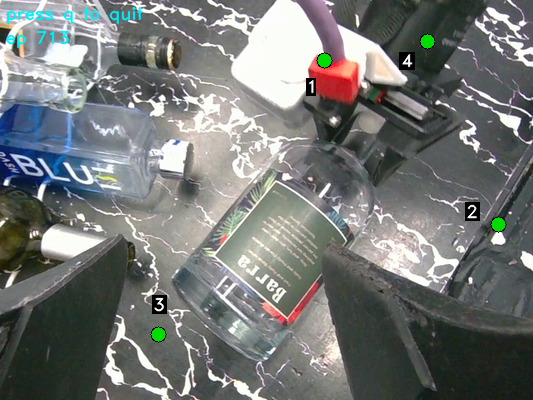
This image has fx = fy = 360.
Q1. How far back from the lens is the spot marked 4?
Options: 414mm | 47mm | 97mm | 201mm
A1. 201mm

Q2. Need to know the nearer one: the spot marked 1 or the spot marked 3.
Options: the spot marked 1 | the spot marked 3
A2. the spot marked 1

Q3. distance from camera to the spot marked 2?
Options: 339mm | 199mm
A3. 339mm

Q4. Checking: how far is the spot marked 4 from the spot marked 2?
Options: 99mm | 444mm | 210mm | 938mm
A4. 210mm

